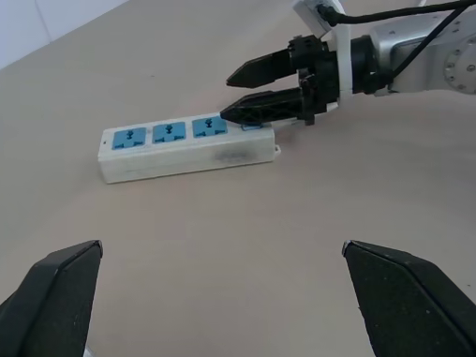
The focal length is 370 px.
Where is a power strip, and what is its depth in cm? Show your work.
Position in the image: (184, 149)
Opposite edges: (97, 157), (274, 133)
Size in pixels = √((274 - 97)² + (157 - 133)²) = 179 px
True size ≈ 17.3 cm
Depth = focal length × true size / size in pixels = 370 × 17.3 / 179 = 35.8 cm
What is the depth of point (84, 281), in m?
0.088
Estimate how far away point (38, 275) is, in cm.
7.3
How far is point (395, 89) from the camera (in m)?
0.331
